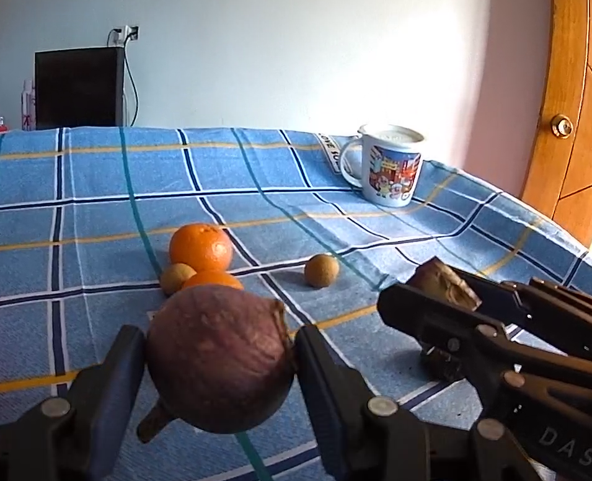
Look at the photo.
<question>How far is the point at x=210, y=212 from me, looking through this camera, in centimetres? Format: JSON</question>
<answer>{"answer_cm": 37.8}</answer>
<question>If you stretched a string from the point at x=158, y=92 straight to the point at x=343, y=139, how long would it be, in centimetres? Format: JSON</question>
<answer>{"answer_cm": 124.1}</answer>
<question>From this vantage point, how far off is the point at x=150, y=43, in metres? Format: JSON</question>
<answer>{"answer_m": 1.446}</answer>
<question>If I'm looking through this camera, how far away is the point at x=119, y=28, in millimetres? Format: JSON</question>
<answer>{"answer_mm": 1459}</answer>
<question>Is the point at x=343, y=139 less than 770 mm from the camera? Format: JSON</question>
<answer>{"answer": true}</answer>
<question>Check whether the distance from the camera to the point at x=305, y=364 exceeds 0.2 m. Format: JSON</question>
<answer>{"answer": false}</answer>
